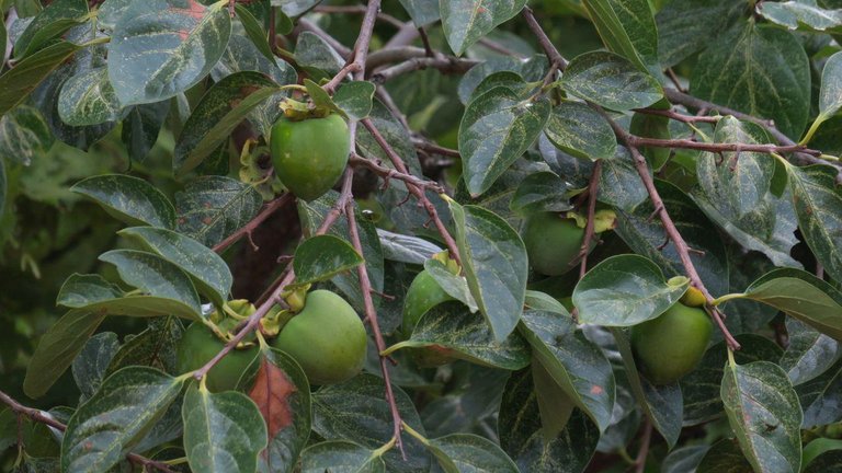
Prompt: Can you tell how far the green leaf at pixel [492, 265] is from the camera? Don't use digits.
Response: one hundred one centimetres

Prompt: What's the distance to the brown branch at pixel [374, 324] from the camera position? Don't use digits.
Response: one hundred two centimetres

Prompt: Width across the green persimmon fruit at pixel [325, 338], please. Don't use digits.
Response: five centimetres

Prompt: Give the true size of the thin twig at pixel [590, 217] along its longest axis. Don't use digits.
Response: eight centimetres

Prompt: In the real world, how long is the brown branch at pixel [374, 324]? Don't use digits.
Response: sixteen centimetres

